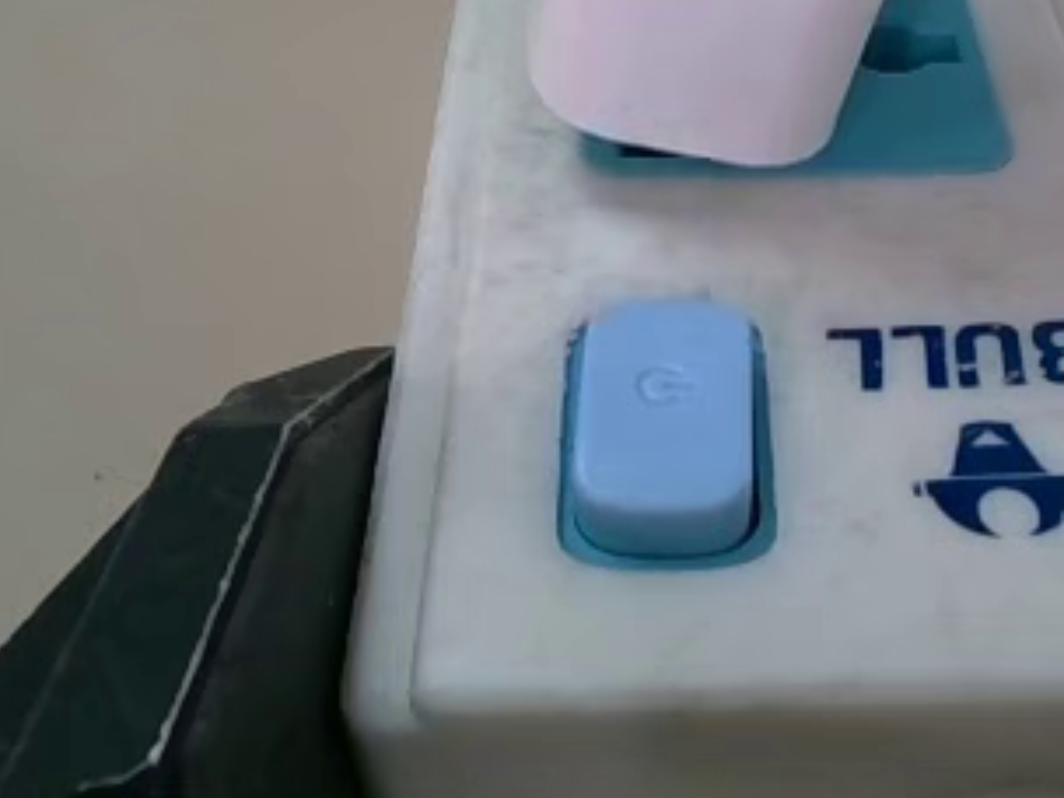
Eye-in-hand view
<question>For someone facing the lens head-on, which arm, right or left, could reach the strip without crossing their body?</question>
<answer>left</answer>
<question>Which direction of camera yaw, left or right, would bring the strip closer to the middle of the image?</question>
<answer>right</answer>
